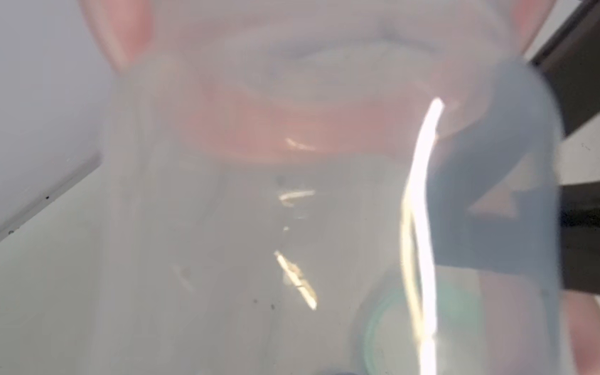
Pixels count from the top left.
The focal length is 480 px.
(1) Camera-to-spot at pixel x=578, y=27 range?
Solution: Along the camera's viewing axis, the spot at pixel x=578, y=27 is 74 millimeters out.
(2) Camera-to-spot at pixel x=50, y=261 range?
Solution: Along the camera's viewing axis, the spot at pixel x=50, y=261 is 447 millimeters out.
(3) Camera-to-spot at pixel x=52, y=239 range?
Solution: Along the camera's viewing axis, the spot at pixel x=52, y=239 is 462 millimeters out.
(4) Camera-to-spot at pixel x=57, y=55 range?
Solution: Along the camera's viewing axis, the spot at pixel x=57, y=55 is 476 millimeters out.
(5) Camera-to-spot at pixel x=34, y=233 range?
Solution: Along the camera's viewing axis, the spot at pixel x=34, y=233 is 470 millimeters out.
